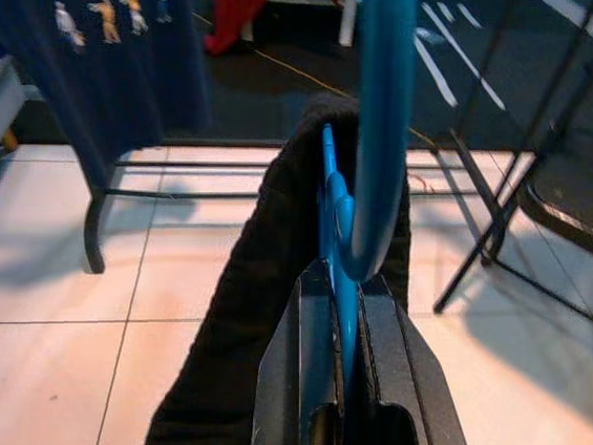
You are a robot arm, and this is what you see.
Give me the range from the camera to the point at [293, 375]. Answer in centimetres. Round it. Estimated at 7 centimetres.
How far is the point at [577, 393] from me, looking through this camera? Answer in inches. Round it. 34 inches from the camera.
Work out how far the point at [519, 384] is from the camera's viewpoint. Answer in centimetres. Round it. I'd estimate 87 centimetres.
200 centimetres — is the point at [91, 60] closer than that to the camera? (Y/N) Y.
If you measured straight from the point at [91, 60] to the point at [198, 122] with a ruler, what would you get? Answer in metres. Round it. That's roughly 0.24 metres.
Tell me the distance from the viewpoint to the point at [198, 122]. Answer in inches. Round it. Approximately 35 inches.
